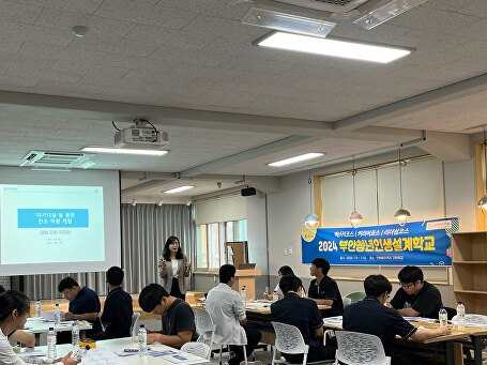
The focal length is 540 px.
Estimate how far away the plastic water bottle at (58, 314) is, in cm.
581.2
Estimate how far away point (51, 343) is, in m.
3.95
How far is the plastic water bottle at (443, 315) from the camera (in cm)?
469.7
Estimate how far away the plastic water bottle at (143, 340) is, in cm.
389.4
